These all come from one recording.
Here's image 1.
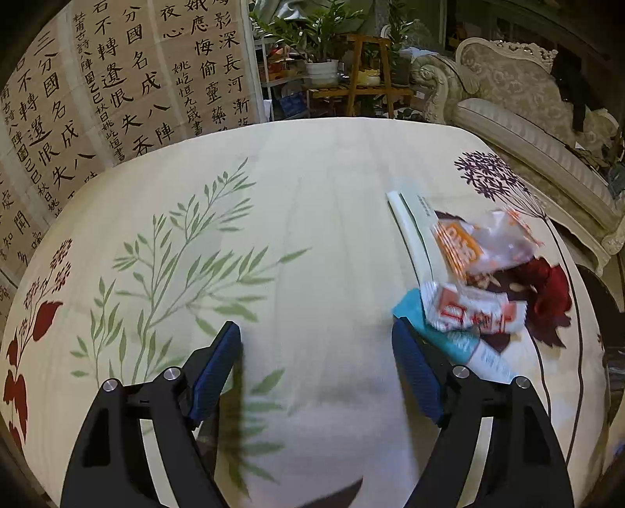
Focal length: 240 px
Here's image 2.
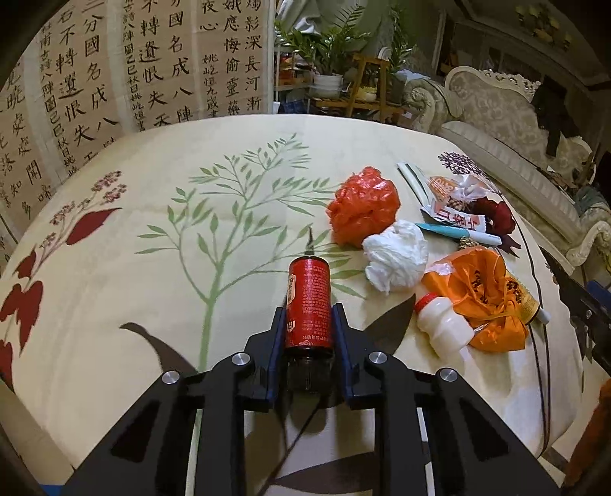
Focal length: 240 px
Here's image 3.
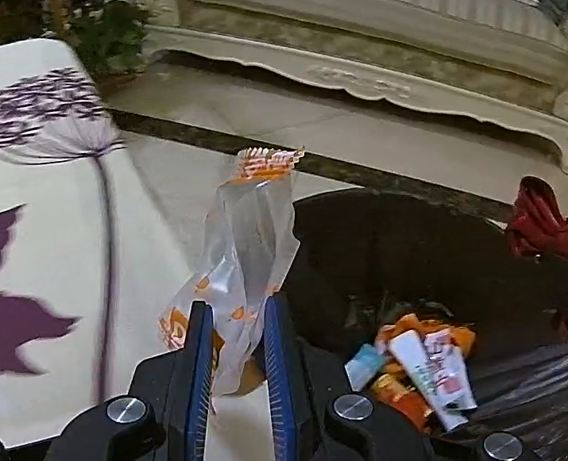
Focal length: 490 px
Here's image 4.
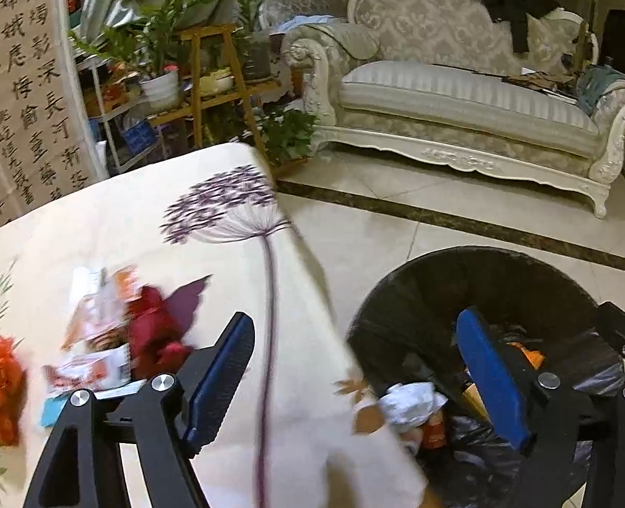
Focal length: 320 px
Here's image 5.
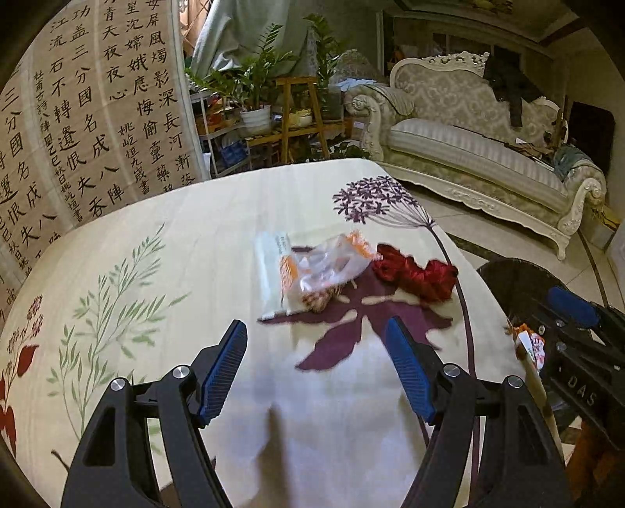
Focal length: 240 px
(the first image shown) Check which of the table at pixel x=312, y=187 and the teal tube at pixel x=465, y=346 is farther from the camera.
My answer is the table.
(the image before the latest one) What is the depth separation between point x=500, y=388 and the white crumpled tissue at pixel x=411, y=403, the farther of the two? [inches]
About 6.6 in.
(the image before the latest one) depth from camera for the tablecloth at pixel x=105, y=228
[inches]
Maybe 11.1 in.
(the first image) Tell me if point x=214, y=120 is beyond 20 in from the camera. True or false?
true
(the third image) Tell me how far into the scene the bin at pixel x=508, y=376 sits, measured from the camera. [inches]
The depth is 13.0 in.
